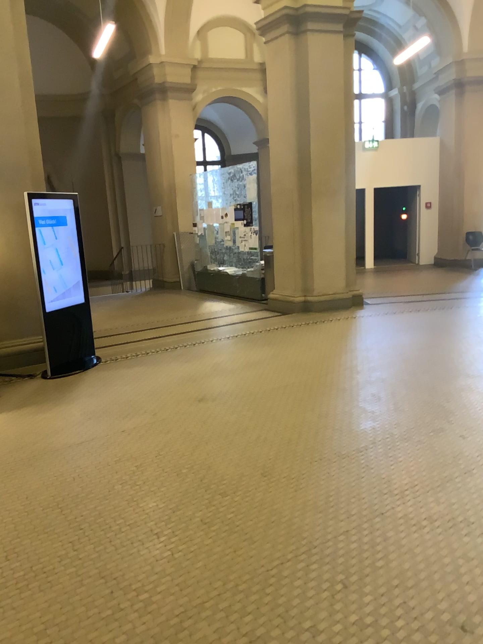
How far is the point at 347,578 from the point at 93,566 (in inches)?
43.6

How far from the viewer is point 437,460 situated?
318 centimetres

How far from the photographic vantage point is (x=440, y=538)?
2430 mm

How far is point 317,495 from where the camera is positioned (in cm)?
284

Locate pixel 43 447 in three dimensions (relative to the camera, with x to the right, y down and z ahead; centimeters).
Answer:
(-135, 91, 364)

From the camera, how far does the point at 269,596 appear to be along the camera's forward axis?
6.96ft

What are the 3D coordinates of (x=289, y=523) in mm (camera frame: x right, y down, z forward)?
(239, 1019, 2602)

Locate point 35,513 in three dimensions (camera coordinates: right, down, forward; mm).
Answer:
(-1088, 1051, 2820)

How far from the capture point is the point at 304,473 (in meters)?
3.10

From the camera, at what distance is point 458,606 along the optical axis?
6.63 ft

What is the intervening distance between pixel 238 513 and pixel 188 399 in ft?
5.86

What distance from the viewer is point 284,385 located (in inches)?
185

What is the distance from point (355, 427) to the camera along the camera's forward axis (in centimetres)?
371

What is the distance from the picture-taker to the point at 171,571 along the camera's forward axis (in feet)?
7.54

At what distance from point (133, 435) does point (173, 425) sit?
31 cm

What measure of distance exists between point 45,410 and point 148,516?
2.00m
